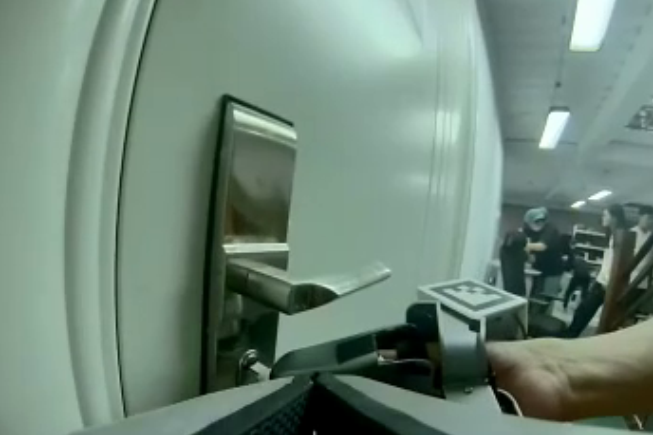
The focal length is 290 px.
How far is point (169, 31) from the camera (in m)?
0.143
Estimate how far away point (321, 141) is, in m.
0.272
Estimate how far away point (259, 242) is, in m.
0.213
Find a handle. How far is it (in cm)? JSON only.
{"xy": [262, 282], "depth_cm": 19.0}
